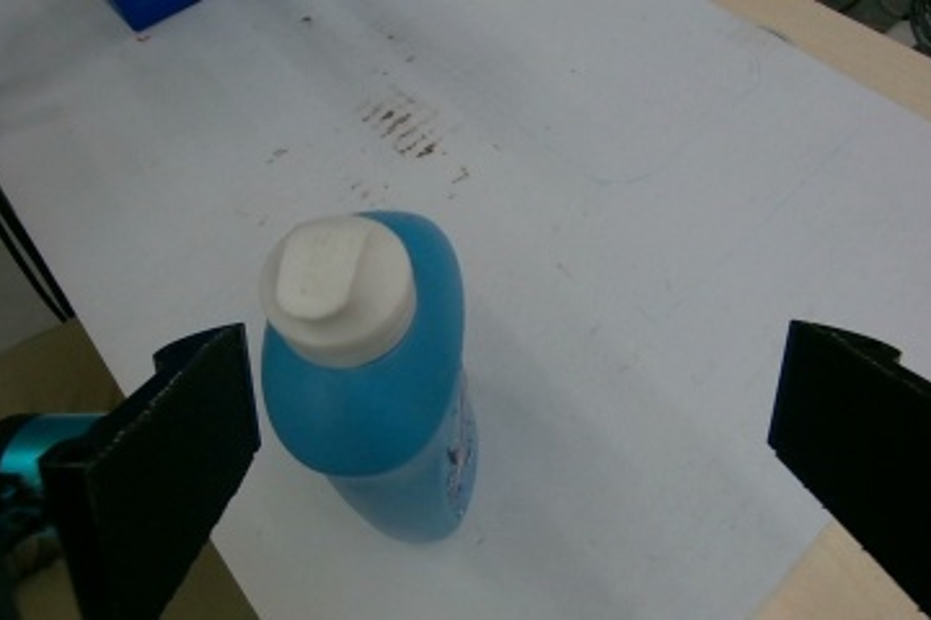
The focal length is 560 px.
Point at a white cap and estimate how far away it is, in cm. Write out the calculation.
Position in the image: (337, 272)
Edges: (262, 290), (412, 290)
Size in the image = 412 - 262 = 150 px
Physical size ≈ 3.3 cm
Depth = focal length * physical size / size in the image = 560 * 3.3 / 150 = 12.3 cm
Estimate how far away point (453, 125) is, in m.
0.39
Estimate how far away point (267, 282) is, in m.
0.12
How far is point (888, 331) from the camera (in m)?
0.31
